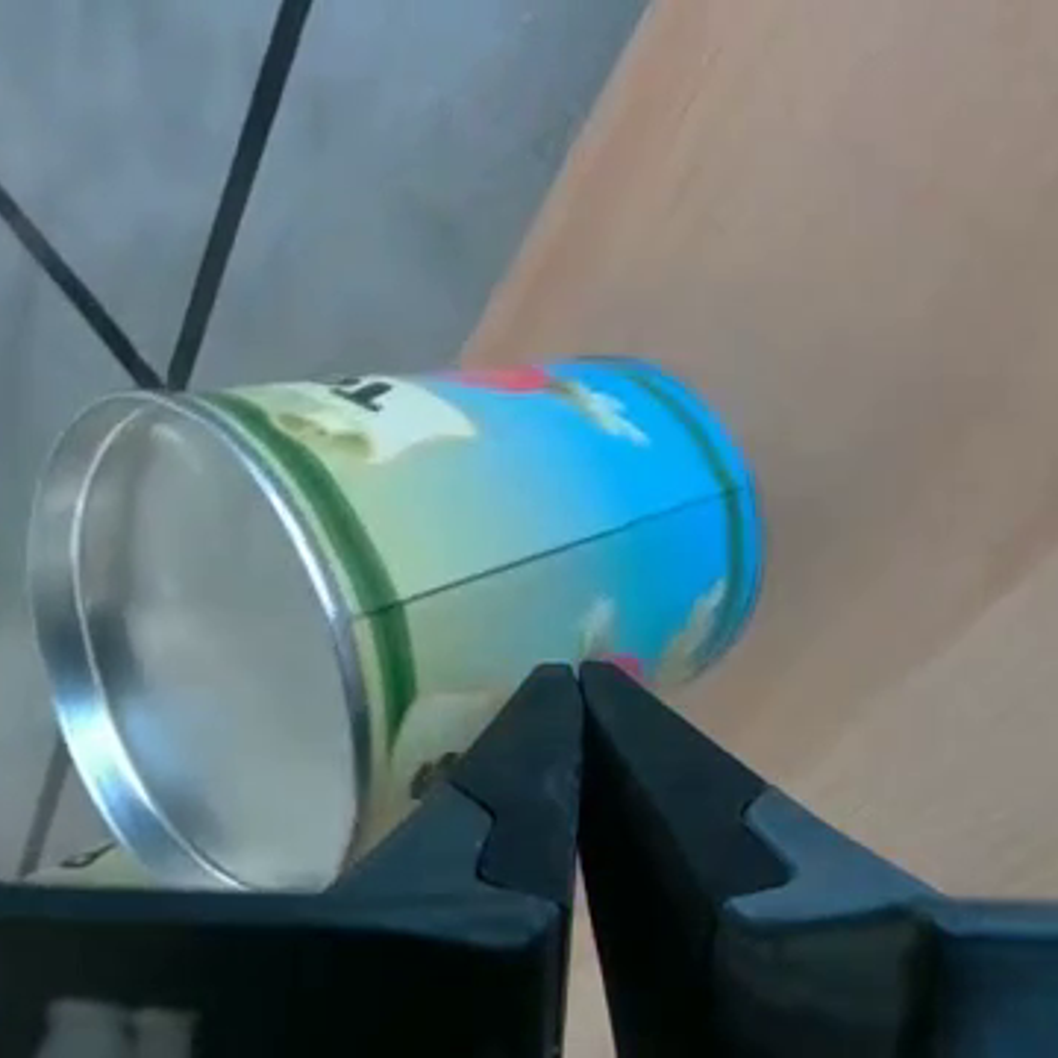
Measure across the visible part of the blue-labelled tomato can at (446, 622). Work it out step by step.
True size ≈ 11.5 cm
Edge pixels: (45, 656), (756, 596)
Size in pixels = √((756 − 45)² + (656 − 596)²) = 714 px
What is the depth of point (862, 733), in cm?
16.3
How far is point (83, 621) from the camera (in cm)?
13.3
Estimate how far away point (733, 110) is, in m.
0.156
